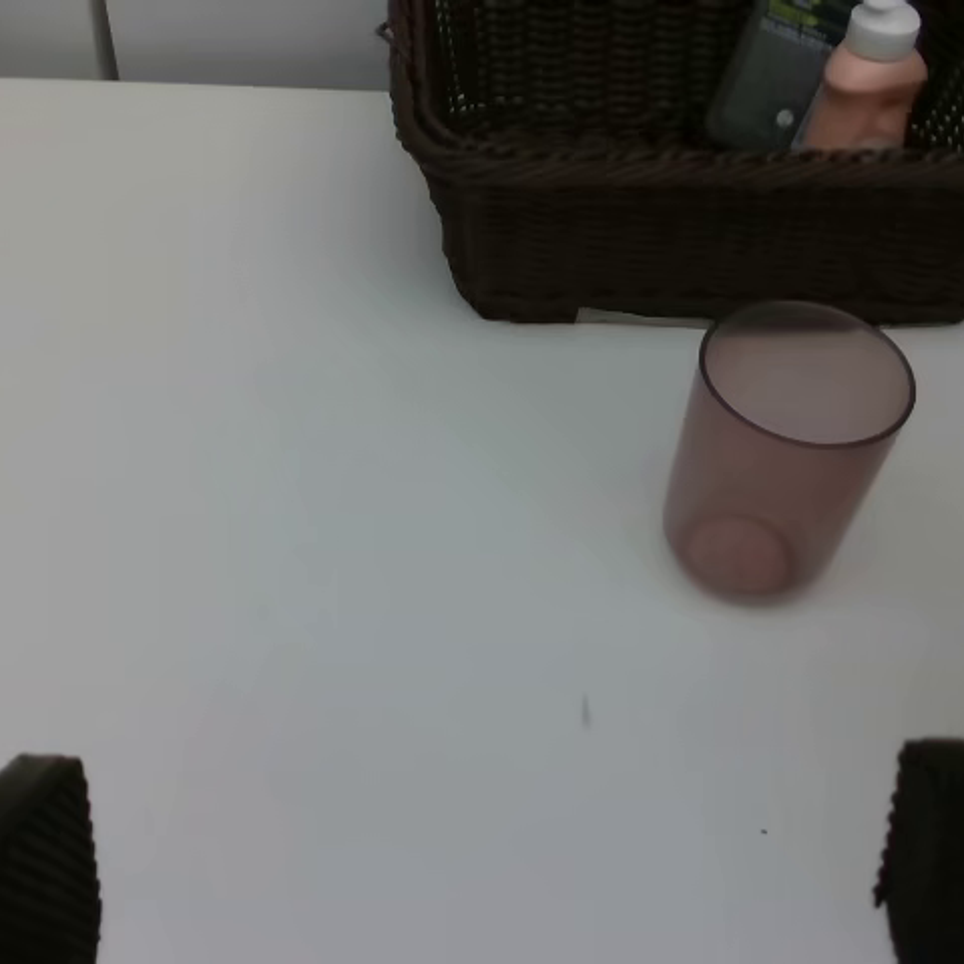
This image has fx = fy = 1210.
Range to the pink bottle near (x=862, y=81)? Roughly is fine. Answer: roughly 49 centimeters
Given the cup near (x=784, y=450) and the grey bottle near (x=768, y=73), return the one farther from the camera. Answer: the grey bottle
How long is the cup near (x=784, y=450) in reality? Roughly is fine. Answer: roughly 11 centimeters
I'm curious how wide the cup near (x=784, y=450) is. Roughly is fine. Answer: roughly 6 centimeters
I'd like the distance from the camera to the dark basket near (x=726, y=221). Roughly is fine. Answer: roughly 48 centimeters
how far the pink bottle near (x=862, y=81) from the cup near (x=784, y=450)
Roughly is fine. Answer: roughly 20 centimeters
